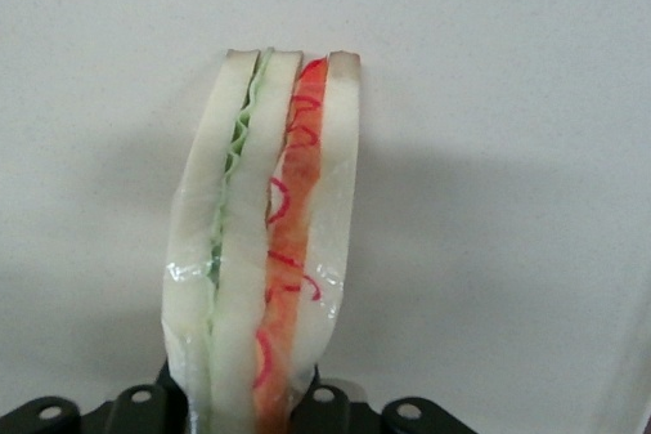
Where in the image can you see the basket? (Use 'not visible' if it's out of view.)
not visible

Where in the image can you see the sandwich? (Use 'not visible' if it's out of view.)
263,254

